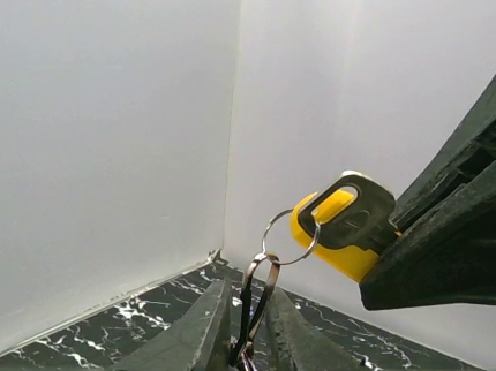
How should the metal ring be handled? Move it gently and avoid pulling hard, so the thin ring doesn't bend or slip loose.
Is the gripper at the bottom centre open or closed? Closed, on a metal clip
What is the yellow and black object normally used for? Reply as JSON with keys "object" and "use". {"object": "key", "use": "opening a lock"}
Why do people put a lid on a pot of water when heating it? The lid traps heat and steam, so the water boils sooner.
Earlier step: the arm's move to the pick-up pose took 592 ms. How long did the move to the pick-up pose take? 592 ms
If you want to line up with the yellow key seen at 336,255, is it a left or a right move? Right
